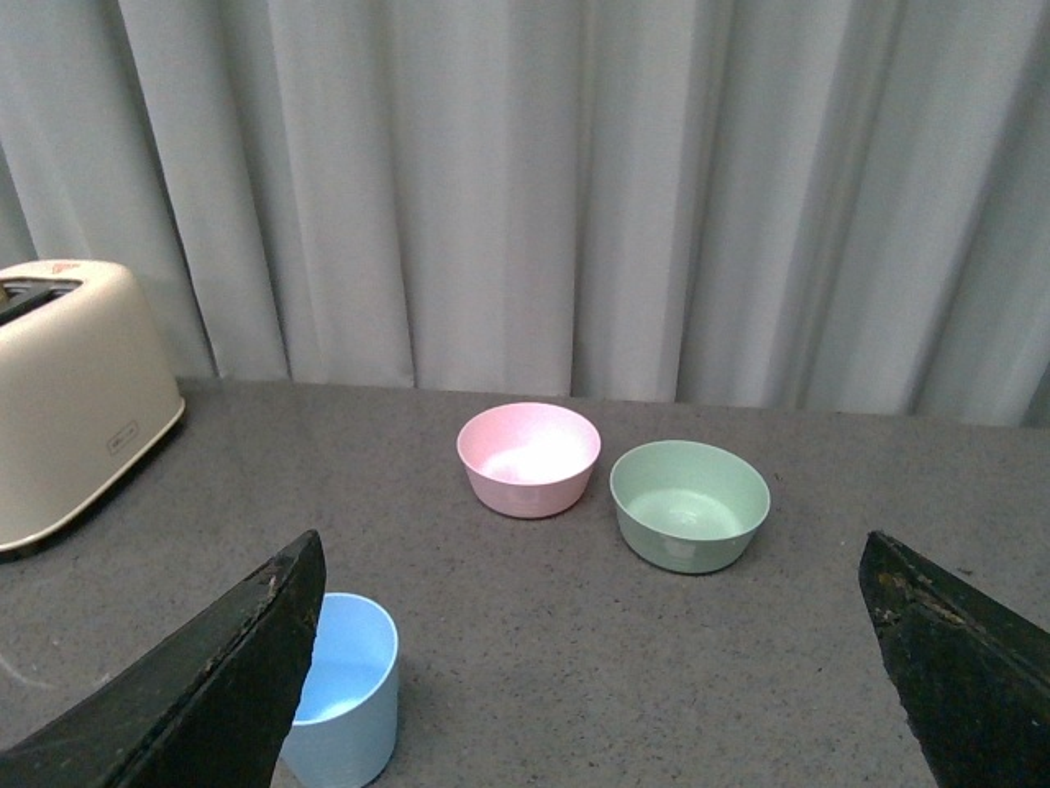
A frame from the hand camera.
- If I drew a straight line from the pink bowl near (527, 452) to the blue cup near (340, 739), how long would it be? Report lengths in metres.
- It's about 0.327 m.
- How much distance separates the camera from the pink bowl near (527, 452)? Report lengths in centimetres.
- The pink bowl near (527, 452) sits about 59.8 cm away.
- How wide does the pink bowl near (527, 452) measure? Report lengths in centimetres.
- Somewhere near 11.2 cm.
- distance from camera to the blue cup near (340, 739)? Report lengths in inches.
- Approximately 11.9 in.
